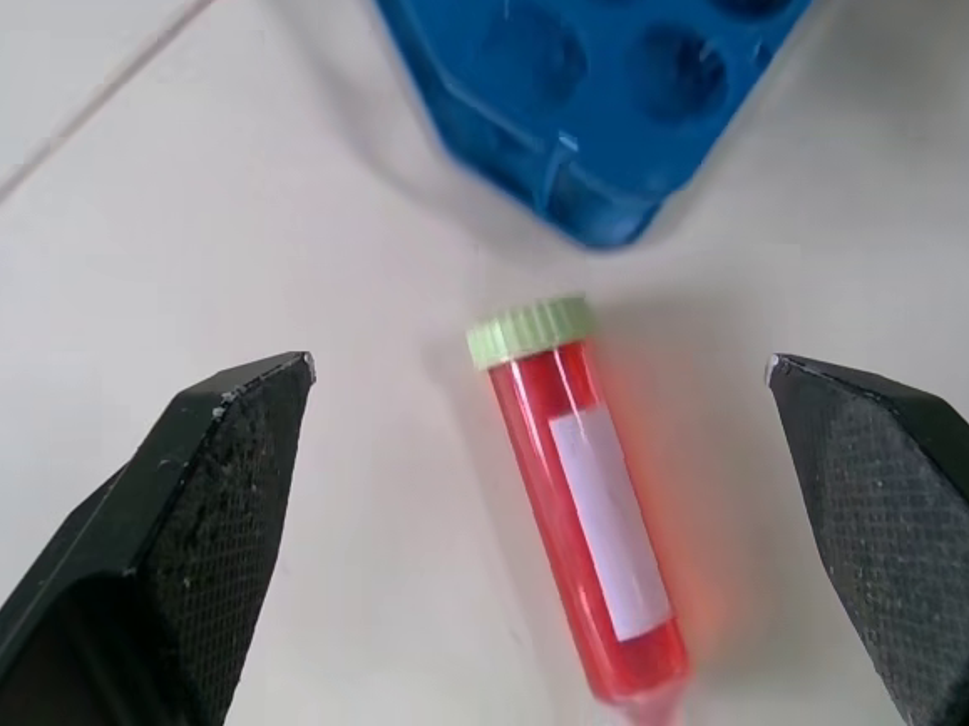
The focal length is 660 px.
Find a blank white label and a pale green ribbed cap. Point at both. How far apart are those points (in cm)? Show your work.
Blank white label: pixel (588, 445), depth ~ 16.7 cm
Pale green ribbed cap: pixel (543, 325), depth ~ 17.5 cm
Gap in the image plane ~ 3.2 cm
Depth gap = 17.5 - 16.7 = 0.8 cm
Straight-line distance = sqrt(gap in the image plane**2 + depth gap**2) = sqrt(3.2**2 + 0.8**2) = 3.3 cm
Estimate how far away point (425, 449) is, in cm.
18.8
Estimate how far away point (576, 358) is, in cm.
17.4
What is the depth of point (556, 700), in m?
0.179
